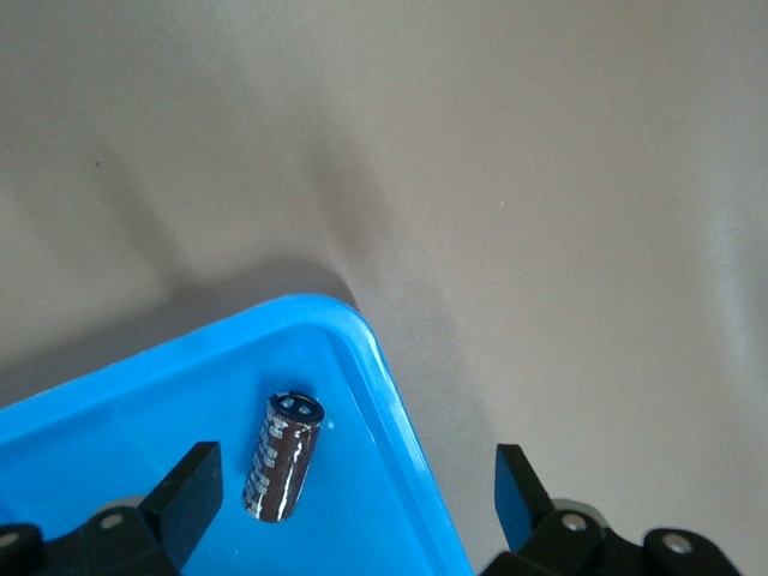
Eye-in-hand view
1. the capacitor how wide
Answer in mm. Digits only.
28
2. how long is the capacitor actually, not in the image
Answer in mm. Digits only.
66
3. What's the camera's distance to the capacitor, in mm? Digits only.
227
